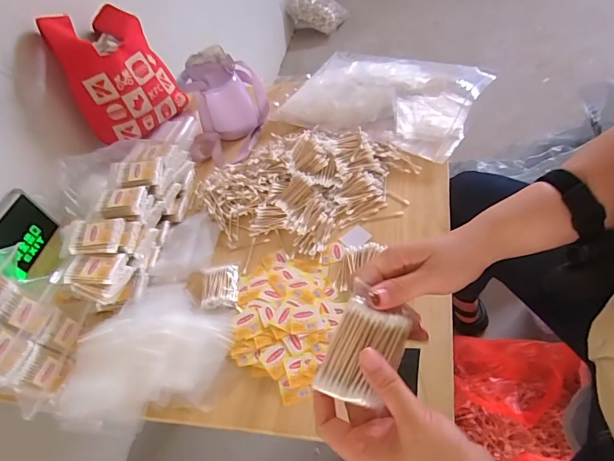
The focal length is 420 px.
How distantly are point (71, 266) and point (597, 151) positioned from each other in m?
0.692

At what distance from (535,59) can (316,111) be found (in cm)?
140.5

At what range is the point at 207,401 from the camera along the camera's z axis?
58.5 cm

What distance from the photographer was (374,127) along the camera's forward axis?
818 mm

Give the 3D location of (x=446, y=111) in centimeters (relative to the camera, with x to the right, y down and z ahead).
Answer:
(27.5, -23.4, 79.5)

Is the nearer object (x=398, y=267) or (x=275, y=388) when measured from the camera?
(x=398, y=267)

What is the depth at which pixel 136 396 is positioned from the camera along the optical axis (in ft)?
1.935

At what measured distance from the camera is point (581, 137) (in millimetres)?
1266

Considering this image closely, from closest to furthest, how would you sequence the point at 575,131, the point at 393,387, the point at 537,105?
the point at 393,387, the point at 575,131, the point at 537,105

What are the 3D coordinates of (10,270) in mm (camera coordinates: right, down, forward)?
(-546, 75, 827)

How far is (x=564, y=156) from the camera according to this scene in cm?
103.3

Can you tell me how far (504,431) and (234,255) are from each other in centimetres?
59.9

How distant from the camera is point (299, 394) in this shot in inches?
21.75

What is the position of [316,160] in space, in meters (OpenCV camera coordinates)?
(0.018, -0.125, 0.746)

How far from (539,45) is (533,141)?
719mm

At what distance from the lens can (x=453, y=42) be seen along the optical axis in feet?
6.174

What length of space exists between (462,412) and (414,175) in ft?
1.574

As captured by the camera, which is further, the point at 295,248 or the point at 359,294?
the point at 295,248

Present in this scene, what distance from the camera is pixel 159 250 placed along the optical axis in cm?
77.4

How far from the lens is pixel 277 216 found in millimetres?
740

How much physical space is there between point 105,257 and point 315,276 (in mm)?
318

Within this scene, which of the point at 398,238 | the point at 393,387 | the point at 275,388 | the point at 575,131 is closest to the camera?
the point at 393,387

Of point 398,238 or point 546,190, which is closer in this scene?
point 546,190
